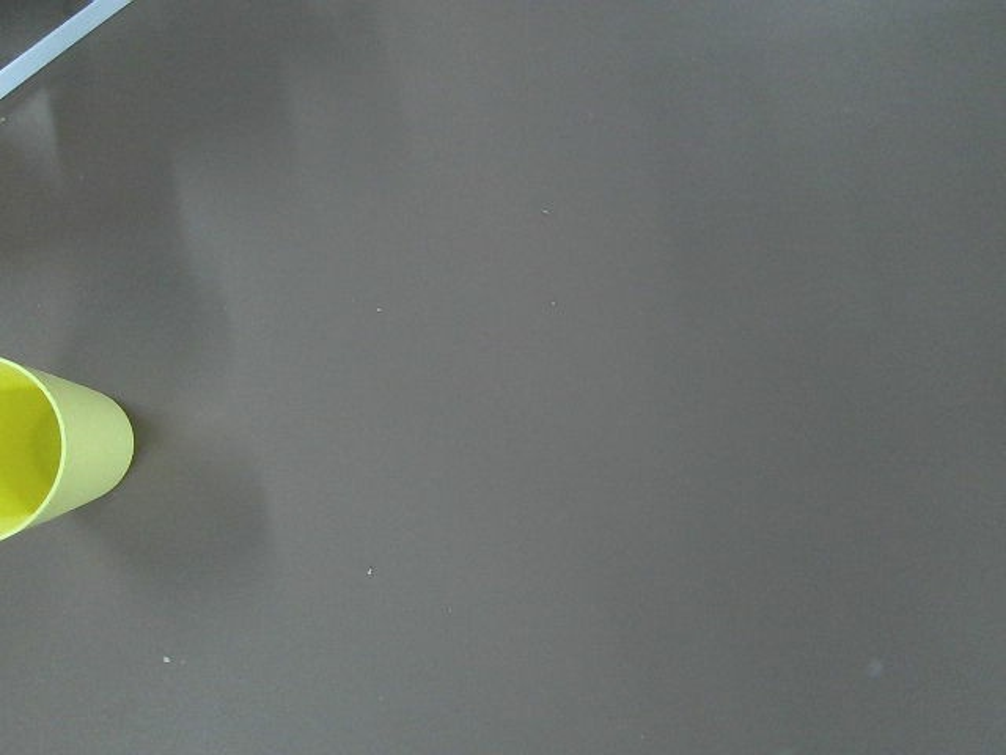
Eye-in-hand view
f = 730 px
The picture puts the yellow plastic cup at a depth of 29.1 cm.
